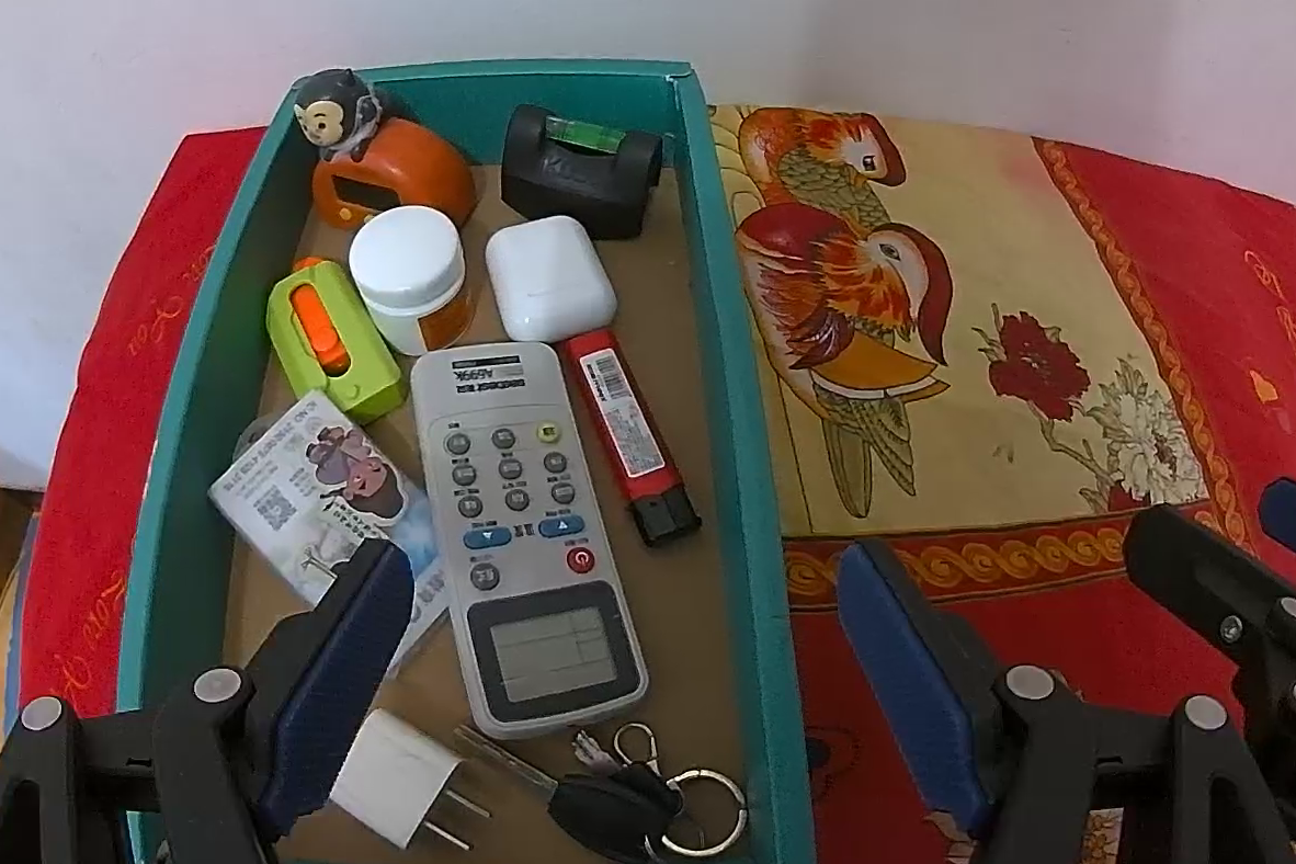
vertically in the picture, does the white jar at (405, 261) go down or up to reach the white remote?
down

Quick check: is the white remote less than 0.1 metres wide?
yes

